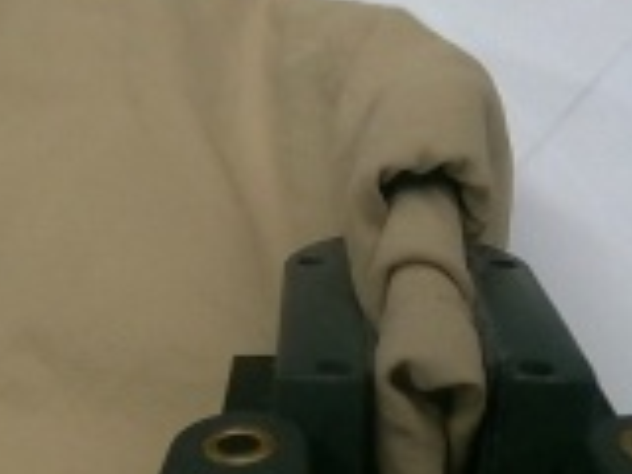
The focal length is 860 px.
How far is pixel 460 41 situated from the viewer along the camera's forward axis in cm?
19.8

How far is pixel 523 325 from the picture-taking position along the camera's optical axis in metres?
0.084

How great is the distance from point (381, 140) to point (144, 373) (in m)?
0.059

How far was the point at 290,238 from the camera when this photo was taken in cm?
14.7

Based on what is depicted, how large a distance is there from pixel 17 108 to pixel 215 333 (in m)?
0.077

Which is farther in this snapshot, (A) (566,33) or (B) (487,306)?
(A) (566,33)

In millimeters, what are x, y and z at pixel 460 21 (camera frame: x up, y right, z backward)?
(50, 34, -203)

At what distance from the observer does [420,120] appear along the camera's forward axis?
4.01 inches

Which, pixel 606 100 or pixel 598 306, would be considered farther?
pixel 606 100

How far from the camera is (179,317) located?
0.143 m

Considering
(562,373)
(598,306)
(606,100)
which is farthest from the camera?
(606,100)

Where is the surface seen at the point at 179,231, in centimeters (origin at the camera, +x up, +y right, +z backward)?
(0.1, -2.5, -15.8)

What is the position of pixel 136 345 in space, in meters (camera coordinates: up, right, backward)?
(-0.018, -0.029, -0.140)

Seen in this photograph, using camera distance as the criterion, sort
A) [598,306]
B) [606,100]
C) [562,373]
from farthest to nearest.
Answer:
1. [606,100]
2. [598,306]
3. [562,373]

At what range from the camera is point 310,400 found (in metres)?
0.076

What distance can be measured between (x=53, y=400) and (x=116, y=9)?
0.325 feet

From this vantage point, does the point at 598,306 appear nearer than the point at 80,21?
Yes

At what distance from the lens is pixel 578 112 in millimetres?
181

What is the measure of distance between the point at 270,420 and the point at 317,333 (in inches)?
0.54

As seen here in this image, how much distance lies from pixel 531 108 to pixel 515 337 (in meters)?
0.111

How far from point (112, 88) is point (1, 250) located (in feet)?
0.142

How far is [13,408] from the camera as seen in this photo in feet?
0.437

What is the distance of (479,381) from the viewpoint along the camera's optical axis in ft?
0.251
